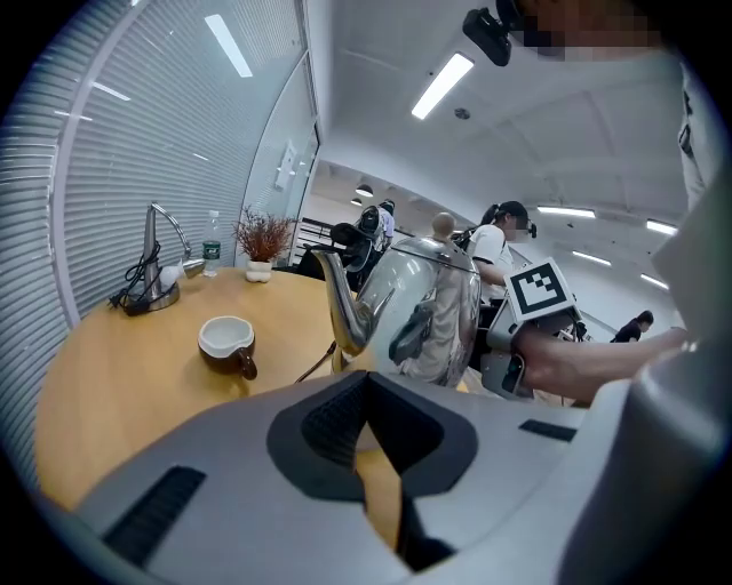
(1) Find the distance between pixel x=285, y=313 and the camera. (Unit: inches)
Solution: 18.3 inches.
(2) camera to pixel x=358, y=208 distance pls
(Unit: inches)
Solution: 147.5 inches.
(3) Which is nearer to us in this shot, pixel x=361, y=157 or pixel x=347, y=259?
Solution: Pixel x=347, y=259.
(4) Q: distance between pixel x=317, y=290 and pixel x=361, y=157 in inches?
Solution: 121.2 inches.
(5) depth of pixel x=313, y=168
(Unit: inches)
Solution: 98.5 inches.
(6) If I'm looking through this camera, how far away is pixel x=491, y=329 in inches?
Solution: 6.6 inches.
